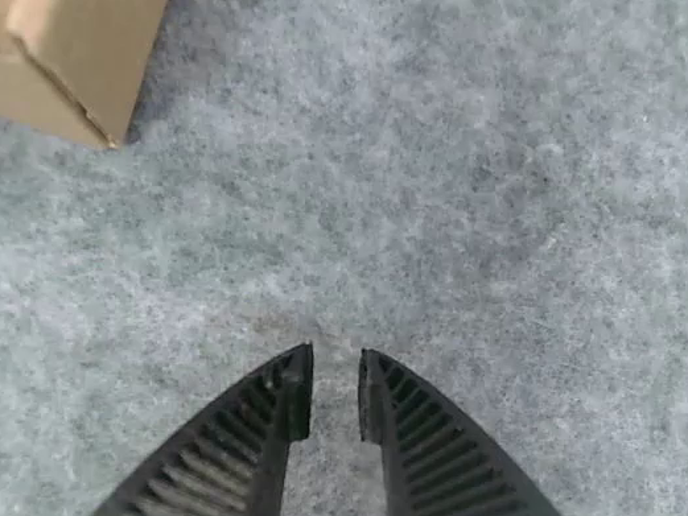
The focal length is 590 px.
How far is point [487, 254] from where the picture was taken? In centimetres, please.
14.6
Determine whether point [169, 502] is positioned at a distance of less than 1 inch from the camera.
no
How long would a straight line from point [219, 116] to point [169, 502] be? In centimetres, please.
8.9
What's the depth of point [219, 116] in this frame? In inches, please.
5.6
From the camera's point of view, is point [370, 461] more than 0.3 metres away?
no
